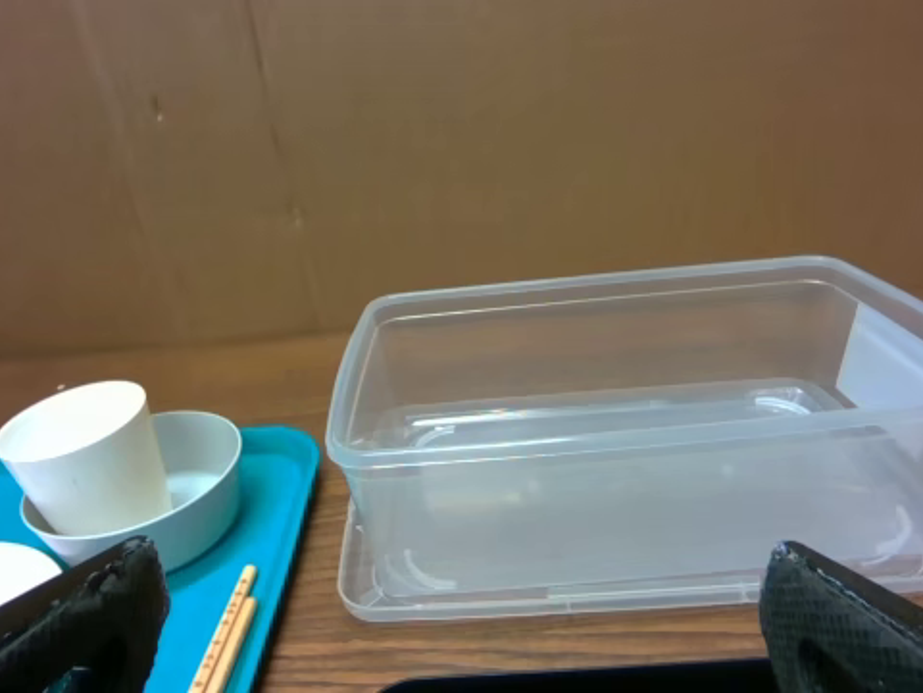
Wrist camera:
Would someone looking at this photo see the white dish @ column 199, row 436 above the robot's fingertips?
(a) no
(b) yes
b
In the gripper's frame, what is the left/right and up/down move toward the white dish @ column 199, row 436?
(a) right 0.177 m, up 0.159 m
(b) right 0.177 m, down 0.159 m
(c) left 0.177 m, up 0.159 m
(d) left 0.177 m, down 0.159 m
d
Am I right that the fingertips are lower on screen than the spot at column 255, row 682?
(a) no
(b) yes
a
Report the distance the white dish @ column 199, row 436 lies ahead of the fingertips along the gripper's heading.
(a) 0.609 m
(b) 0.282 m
b
